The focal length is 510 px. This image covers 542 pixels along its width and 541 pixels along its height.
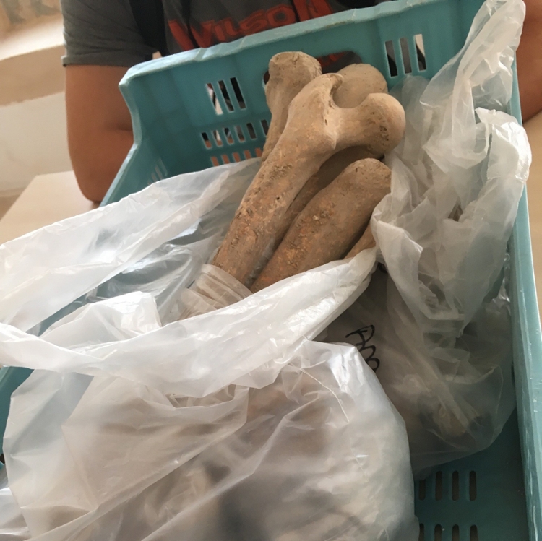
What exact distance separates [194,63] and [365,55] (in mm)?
181

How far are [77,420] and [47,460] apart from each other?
0.04m

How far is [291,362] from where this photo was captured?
350mm

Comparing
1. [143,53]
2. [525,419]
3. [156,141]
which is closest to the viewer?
[525,419]

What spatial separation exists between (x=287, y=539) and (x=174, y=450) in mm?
87

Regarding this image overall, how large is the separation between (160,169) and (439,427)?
43 centimetres

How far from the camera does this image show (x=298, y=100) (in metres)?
0.46

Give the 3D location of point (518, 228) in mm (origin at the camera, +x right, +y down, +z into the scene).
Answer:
(173, -29, 355)

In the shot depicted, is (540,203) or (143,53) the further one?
(143,53)

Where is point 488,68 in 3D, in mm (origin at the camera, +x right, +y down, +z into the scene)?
(189, -176, 442)

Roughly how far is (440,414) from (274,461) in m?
0.15

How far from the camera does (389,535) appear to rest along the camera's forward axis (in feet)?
1.03

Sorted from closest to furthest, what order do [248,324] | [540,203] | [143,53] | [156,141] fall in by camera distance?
[248,324] → [540,203] → [156,141] → [143,53]

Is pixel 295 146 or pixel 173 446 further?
pixel 295 146

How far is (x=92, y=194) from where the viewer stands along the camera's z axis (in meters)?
0.77

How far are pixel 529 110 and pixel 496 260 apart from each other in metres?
0.32

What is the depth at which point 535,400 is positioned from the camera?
0.85 ft

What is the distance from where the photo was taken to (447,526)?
0.38m

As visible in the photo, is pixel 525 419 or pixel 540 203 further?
pixel 540 203

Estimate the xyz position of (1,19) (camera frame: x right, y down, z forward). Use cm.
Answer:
(-84, -79, 159)

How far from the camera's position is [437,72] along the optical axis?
522 mm

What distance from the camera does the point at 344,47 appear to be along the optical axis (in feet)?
1.69

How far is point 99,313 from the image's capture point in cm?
38
